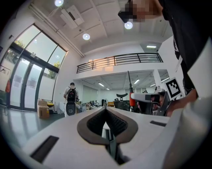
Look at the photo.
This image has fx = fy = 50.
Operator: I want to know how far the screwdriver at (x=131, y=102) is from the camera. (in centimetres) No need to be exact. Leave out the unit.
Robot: 19
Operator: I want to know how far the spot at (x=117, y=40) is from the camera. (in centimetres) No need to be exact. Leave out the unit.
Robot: 332
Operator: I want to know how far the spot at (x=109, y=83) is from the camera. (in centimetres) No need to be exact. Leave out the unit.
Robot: 511
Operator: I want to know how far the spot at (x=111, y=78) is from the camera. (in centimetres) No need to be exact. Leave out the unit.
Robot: 393
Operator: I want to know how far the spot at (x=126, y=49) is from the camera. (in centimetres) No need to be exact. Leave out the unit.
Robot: 319
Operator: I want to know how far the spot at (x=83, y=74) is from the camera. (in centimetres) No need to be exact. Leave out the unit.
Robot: 332
